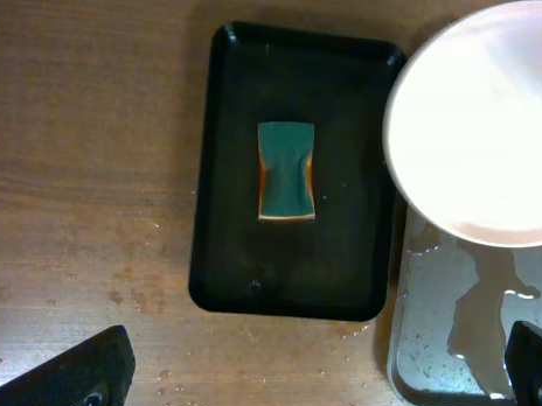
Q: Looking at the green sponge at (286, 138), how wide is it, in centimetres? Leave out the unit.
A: 5
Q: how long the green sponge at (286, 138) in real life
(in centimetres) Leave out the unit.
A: 10
